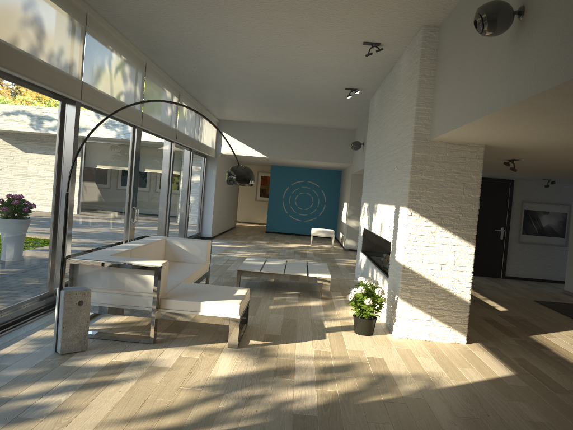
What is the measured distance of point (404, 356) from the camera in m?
4.30

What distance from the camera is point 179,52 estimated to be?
6.50 meters

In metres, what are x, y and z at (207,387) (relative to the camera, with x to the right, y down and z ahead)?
(-0.52, 1.19, 3.30)

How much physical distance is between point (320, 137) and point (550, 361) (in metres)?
8.76

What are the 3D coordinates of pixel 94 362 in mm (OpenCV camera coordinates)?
(-1386, 1112, 3588)

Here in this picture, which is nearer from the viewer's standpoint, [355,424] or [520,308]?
[355,424]

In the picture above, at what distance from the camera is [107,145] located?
19.5 ft

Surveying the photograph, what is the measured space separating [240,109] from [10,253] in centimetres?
703

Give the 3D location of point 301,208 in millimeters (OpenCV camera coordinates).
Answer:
(479, -2, 16024)

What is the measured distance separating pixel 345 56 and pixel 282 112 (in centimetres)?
468

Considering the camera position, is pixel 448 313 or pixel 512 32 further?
pixel 448 313

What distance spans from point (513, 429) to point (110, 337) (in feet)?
10.0

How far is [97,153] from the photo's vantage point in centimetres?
567

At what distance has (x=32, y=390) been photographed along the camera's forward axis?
3.04 metres

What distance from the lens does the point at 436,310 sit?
485 centimetres

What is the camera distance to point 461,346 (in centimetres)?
477

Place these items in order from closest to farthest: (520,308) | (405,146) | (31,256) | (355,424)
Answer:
(355,424) → (31,256) → (405,146) → (520,308)

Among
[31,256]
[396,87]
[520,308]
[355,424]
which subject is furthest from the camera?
[520,308]

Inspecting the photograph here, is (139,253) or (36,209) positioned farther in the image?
(139,253)

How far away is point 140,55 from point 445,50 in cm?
401

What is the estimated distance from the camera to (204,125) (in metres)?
11.0

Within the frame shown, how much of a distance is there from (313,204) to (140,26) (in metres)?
10.9

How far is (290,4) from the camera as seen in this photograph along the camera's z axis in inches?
179
